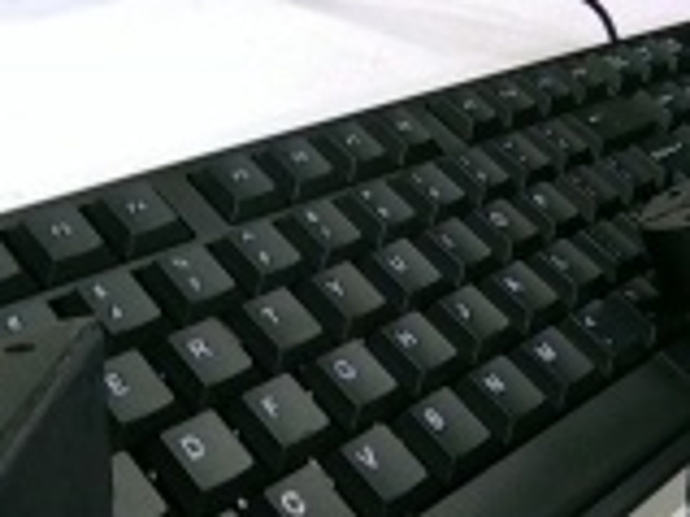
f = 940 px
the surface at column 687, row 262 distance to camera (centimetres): 21.6
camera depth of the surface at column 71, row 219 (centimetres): 19.5
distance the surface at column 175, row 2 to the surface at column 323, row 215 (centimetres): 13.6
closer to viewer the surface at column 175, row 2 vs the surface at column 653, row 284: surface at column 653, row 284
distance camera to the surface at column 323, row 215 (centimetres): 21.8
